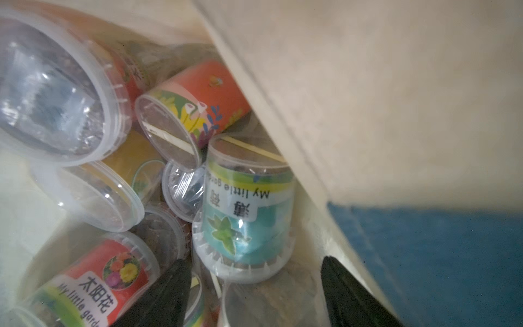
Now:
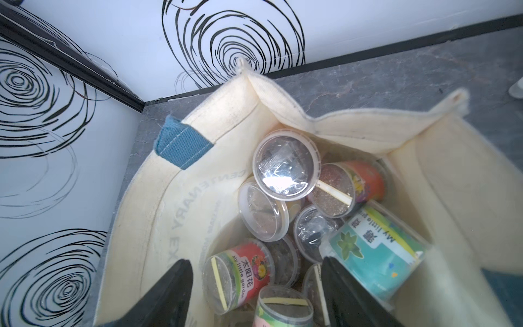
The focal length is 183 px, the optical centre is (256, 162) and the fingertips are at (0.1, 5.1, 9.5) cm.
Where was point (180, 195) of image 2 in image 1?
out of view
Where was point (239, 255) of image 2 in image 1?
[73, 277]
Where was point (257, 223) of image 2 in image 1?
[94, 215]
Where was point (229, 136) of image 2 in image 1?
out of view
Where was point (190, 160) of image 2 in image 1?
out of view
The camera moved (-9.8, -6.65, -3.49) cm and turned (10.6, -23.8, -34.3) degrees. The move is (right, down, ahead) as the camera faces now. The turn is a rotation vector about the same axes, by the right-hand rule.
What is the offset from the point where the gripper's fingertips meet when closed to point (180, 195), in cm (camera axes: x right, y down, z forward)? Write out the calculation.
Same point in image 1: out of view, so can't triangulate
Estimated depth ≈ 18.5 cm
Right of the camera ≈ -7.7 cm
Down from the camera ≈ 3.1 cm
Offset = (right, down, depth) − fingertips = (-7.7, 3.1, 18.5) − (0.1, 5.1, 9.5) = (-7.8, -2.0, 9.0) cm
Between the fingers? no
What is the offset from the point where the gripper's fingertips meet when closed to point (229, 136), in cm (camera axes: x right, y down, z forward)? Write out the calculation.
Same point in image 1: out of view, so can't triangulate
Estimated depth ≈ 16.2 cm
Right of the camera ≈ -2.4 cm
Down from the camera ≈ -2.1 cm
Offset = (right, down, depth) − fingertips = (-2.4, -2.1, 16.2) − (0.1, 5.1, 9.5) = (-2.5, -7.2, 6.7) cm
Between the fingers? no
